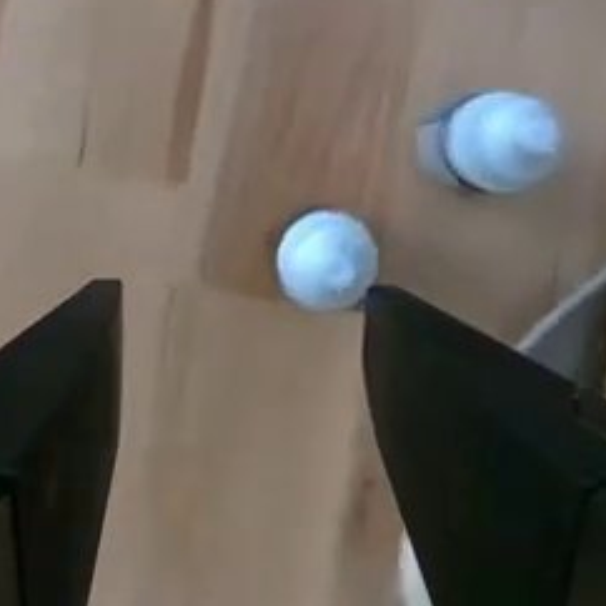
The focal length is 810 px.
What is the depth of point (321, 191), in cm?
17.5
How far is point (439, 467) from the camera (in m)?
0.084
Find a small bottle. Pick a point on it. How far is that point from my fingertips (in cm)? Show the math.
Where the fingertips would meet: at (259, 326), depth ≈ 11.0 cm
Small bottle: at (492, 141), depth ≈ 13.3 cm
Ahead = object depth - fingertip depth = 13.3 - 11.0 = 2.3 cm
Right of the fingertips ≈ 4.0 cm
Down from the fingertips ≈ -2.6 cm
Distance = √(ahead² + right² + down²) = √(2.3² + 4.0² + (-2.6)²) = 5.3 cm
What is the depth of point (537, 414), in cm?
7.1
